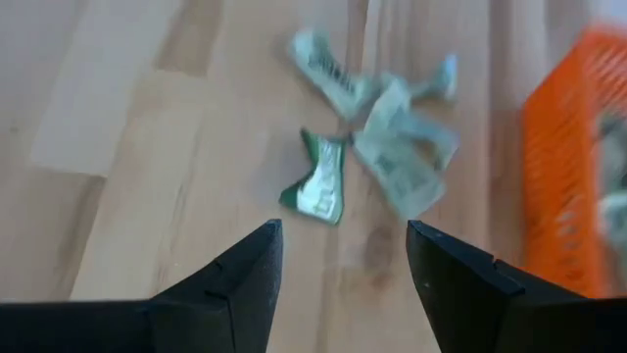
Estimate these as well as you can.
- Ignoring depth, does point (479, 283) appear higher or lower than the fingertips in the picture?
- Lower.
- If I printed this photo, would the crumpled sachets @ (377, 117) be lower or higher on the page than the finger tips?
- Higher.
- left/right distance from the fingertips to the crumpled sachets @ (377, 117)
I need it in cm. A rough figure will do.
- Right: 3cm.
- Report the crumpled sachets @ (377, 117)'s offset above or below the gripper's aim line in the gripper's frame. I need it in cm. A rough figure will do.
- Up: 2cm.
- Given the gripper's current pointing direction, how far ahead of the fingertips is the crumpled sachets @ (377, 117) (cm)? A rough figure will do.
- About 11cm.
